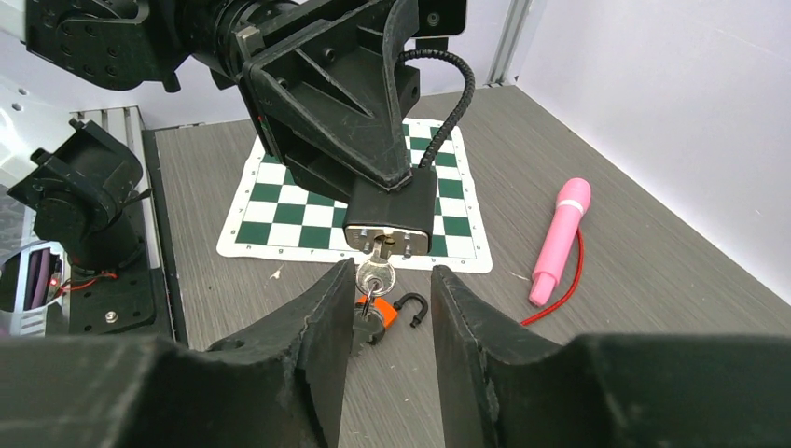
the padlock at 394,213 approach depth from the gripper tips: 16 mm
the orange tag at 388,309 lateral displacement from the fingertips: 7 mm to the left
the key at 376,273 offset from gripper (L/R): 5 mm to the left
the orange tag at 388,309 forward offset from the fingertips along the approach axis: 119 mm
